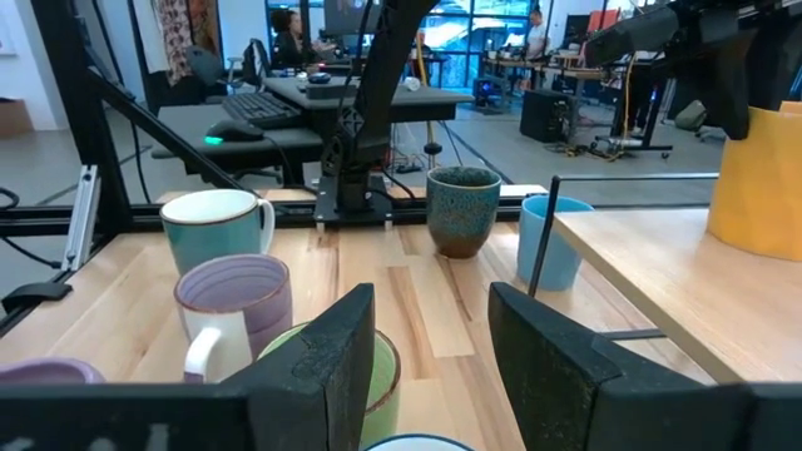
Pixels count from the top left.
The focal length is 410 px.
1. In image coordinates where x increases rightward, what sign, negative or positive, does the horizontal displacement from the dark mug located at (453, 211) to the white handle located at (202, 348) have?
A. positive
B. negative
B
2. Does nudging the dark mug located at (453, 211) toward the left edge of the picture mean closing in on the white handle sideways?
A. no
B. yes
B
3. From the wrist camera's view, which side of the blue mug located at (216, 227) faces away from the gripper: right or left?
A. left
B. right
A
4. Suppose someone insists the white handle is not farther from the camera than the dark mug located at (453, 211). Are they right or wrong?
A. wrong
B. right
B
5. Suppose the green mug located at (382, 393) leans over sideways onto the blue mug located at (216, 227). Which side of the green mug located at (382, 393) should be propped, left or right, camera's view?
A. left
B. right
A
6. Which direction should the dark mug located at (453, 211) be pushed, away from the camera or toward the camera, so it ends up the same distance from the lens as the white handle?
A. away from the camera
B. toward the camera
B
